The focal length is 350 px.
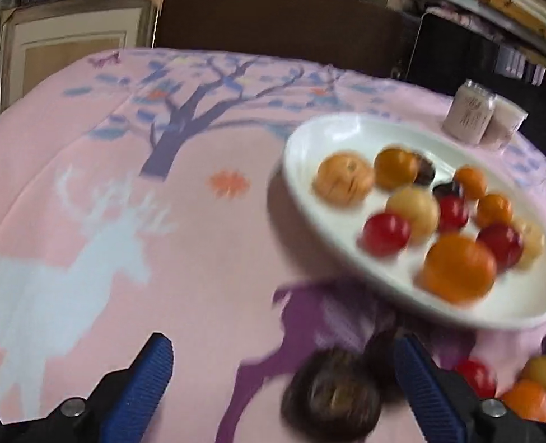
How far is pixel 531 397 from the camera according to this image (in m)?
0.117

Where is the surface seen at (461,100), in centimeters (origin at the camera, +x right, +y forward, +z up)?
(27.8, 43.9, 18.7)

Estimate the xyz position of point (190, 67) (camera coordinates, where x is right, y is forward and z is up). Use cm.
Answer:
(-12.4, 47.2, 23.2)

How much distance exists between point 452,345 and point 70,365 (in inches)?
8.42

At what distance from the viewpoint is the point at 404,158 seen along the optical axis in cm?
26.9

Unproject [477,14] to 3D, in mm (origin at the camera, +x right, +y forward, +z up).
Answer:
(788, 997, 839)

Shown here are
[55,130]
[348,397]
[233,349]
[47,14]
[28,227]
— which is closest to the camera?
[348,397]

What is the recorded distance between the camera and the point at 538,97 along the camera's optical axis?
102.7 centimetres

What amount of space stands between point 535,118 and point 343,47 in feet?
2.809

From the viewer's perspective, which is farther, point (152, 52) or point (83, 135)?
point (152, 52)

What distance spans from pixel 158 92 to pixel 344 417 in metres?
0.399

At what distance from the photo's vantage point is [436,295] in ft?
0.612

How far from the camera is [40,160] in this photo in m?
0.241

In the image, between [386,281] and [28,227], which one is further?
[28,227]

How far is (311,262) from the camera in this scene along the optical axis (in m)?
0.216

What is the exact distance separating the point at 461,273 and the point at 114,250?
0.669ft

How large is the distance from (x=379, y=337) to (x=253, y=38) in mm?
1116

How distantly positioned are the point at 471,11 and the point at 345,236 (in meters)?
1.362

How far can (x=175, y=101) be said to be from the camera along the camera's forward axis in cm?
37.2

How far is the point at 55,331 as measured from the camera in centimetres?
14.3

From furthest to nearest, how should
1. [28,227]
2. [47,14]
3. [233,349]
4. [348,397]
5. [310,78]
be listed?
[47,14] > [310,78] > [28,227] > [233,349] > [348,397]

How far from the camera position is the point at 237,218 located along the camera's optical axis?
0.773 ft

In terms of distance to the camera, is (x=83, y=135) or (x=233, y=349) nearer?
(x=233, y=349)
